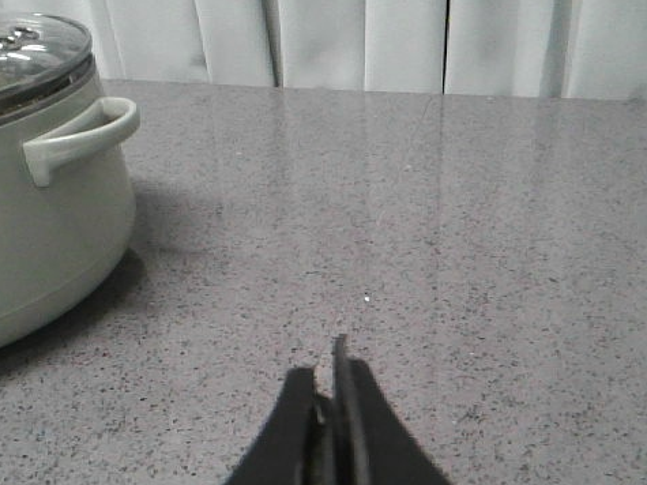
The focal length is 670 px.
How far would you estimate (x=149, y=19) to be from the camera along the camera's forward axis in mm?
798

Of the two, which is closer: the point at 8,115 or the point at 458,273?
the point at 8,115

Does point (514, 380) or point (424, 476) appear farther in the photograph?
point (514, 380)

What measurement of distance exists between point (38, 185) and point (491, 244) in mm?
292

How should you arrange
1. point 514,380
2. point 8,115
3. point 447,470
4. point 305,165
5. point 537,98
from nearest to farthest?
point 447,470 → point 8,115 → point 514,380 → point 305,165 → point 537,98

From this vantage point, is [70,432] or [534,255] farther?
[534,255]

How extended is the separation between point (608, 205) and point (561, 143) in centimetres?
12.1

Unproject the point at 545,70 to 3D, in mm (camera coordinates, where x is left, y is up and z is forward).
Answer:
(-234, 182, 711)

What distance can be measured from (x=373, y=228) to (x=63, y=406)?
0.802ft

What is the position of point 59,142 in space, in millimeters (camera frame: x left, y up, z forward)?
(132, 50, 335)

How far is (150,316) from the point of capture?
1.346ft

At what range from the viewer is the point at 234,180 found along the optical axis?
57.8cm

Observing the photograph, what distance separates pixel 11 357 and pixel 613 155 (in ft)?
1.621

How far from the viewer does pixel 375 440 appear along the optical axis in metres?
0.087

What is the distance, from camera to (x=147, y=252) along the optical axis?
47.7 centimetres

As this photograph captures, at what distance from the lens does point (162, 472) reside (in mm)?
308

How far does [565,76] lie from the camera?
0.718 metres

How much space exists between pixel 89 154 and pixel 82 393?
0.125 metres

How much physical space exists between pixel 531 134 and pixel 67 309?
17.55 inches

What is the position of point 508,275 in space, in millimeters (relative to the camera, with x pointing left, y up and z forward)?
(-119, -21, 434)

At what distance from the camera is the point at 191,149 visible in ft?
2.110

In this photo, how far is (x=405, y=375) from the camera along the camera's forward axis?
0.357m

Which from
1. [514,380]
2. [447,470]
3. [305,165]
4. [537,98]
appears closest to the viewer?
[447,470]
